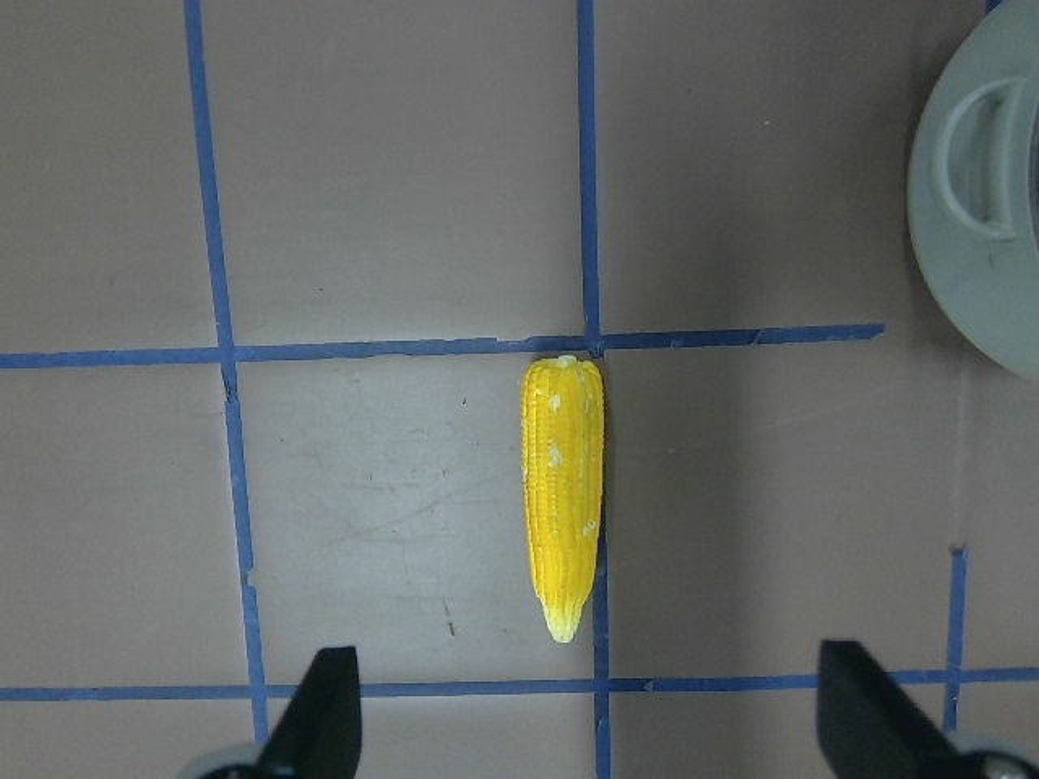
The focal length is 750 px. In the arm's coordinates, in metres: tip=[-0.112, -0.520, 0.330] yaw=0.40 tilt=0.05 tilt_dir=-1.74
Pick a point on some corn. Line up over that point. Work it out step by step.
Corn: at (560, 398)
Going straight down, the gripper lands at: (558, 419)
Error right in the image ≈ 0.001 m
Error up in the image ≈ 0.013 m
Image right, in the arm's axes = (cos(yaw), sin(yaw)) = (cos(0.40), sin(0.40)) = (0.921, 0.389)
Image up, in the arm's axes = (-sin(yaw), cos(yaw)) = (-0.389, 0.921)
Move = error right × image right + error up × image up = 0.001 × (0.921, 0.389) + 0.013 × (-0.389, 0.921) = (-0.004, 0.012) m
Goal = tip + move = (-0.112, -0.520) + (-0.004, 0.012) = (-0.116, -0.508) m
Length of the move = √((-0.004)² + 0.012²) = 0.013 m
Already lined up (within 0.02 m)? 0.013 < 0.02, so yes
